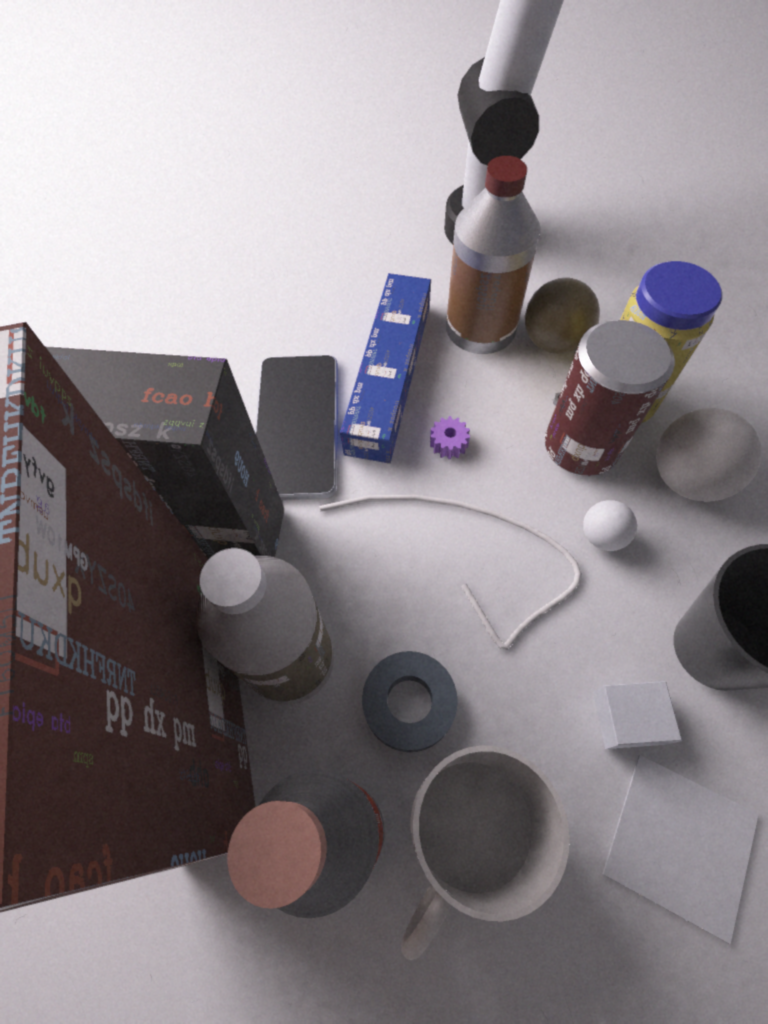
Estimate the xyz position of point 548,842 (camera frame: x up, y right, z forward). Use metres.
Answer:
(-0.190, 0.095, 0.345)

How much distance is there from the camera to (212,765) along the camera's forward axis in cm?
32.9

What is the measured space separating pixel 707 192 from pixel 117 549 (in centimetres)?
73.6

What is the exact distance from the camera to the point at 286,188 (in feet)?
2.281

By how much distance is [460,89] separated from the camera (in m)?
0.548

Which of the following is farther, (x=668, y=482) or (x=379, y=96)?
(x=379, y=96)

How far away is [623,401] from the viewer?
41.8 cm

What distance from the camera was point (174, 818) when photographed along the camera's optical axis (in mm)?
257

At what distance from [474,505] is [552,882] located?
0.275 metres

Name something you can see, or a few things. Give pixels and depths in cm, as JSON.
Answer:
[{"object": "ball", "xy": [709, 454], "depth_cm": 44.5}]

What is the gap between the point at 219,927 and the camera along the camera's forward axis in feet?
1.236

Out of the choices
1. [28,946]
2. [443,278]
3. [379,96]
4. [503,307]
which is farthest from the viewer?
[379,96]

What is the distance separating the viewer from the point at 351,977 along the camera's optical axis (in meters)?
0.364

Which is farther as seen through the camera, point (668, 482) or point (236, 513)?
point (668, 482)

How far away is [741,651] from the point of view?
35.3cm

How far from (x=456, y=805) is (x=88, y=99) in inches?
36.96

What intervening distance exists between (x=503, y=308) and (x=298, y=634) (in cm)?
35.1

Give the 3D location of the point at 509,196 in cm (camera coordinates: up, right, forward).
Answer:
(23.8, 9.5, 45.1)
